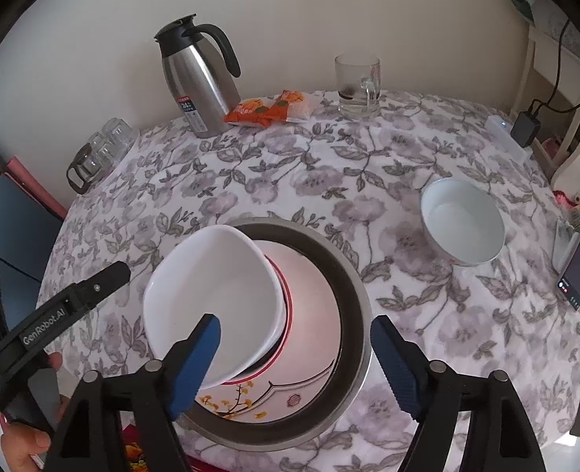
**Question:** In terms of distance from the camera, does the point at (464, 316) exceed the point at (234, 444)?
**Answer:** Yes

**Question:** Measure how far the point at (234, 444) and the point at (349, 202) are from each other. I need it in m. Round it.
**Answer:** 0.31

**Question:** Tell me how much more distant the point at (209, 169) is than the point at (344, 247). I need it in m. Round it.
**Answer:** 0.13

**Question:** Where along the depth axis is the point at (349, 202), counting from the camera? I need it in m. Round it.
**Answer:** 0.32

